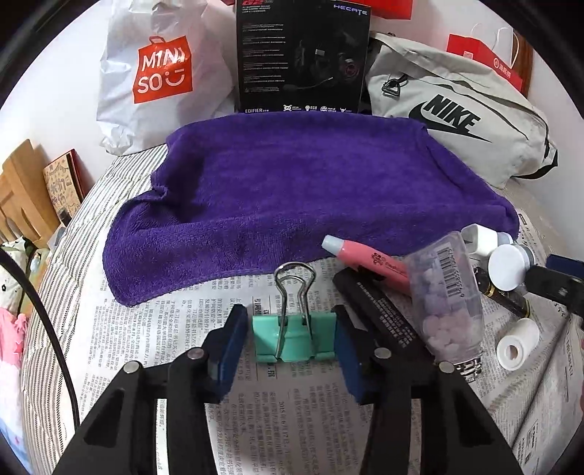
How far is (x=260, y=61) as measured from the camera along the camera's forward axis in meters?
0.251

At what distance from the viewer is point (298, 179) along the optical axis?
0.664ft

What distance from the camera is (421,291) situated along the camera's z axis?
4.24 inches

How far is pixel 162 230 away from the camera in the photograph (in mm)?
115

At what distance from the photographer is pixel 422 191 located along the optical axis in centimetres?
20.2

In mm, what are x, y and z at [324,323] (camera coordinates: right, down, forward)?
(18, 36, 110)

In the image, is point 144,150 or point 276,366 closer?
point 276,366

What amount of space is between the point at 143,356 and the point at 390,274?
156 millimetres

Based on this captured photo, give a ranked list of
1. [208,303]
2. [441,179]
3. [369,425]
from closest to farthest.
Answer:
[369,425] → [208,303] → [441,179]

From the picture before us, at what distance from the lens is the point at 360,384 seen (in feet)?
0.210

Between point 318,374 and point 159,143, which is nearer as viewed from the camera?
point 318,374

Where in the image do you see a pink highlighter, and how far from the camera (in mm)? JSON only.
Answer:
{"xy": [369, 261], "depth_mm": 125}

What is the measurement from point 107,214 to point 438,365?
0.979 ft

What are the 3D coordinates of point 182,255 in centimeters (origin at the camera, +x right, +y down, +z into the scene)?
(-6.2, 0.1, 12.1)

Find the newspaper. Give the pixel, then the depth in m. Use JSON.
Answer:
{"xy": [299, 409], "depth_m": 0.092}

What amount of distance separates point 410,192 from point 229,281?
192 mm

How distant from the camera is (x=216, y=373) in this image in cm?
6.7

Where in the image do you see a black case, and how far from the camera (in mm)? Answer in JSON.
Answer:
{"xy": [380, 314], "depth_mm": 114}

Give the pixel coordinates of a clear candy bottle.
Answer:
(451,303)

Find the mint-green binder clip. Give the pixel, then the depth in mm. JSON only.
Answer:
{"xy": [294, 338], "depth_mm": 109}

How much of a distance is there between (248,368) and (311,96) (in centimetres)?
38.6

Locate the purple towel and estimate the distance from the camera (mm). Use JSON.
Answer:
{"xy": [314, 190], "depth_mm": 193}

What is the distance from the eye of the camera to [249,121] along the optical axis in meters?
0.245
